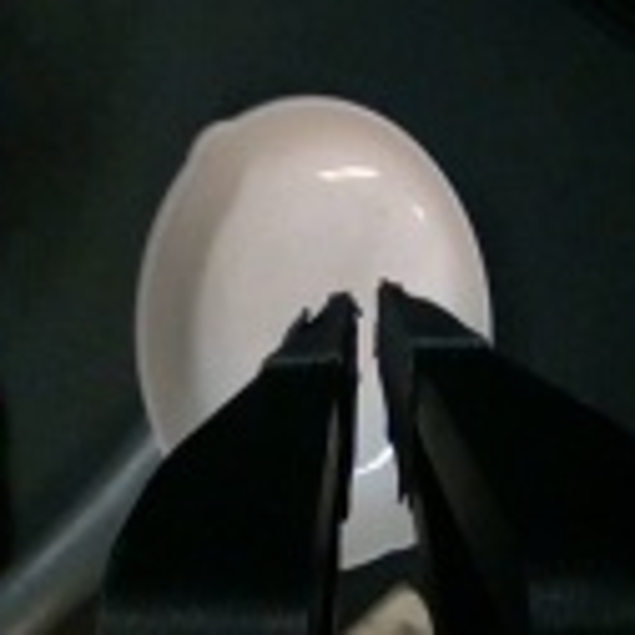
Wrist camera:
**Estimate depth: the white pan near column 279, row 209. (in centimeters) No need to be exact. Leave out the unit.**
27

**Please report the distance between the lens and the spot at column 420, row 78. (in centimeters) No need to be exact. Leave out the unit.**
28

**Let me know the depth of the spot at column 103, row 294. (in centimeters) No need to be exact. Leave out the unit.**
28

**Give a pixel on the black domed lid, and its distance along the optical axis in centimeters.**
Not in this picture

